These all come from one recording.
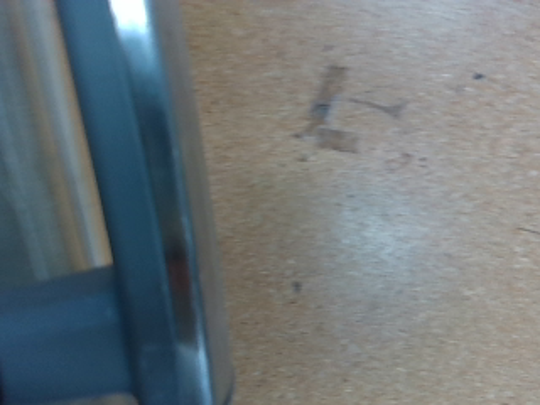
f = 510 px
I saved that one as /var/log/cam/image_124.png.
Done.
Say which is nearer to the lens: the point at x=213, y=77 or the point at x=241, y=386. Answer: The point at x=213, y=77
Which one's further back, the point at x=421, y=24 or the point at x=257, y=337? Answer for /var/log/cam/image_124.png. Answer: The point at x=257, y=337
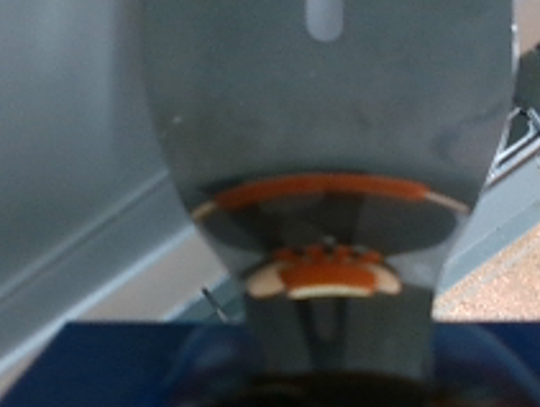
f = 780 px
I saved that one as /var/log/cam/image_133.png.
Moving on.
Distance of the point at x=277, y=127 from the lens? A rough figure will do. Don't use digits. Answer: Ninety-three millimetres
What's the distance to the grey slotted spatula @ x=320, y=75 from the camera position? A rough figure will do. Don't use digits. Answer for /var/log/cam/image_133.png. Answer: Ninety-three millimetres
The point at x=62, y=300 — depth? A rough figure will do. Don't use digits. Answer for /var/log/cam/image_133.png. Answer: One hundred twenty-one millimetres
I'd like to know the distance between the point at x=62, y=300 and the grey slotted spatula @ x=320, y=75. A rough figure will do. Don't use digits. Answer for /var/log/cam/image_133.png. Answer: Fifty-six millimetres
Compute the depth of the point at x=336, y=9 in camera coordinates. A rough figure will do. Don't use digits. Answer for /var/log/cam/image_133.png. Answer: Ninety-three millimetres
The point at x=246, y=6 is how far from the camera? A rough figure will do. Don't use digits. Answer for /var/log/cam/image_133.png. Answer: Ninety-four millimetres
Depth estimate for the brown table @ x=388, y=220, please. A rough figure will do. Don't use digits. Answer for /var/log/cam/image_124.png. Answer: Two hundred eighty-nine millimetres
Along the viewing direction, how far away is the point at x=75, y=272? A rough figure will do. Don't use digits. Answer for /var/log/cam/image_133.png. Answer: One hundred twenty-one millimetres
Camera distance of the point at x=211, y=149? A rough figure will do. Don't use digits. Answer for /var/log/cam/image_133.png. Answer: Ninety-five millimetres
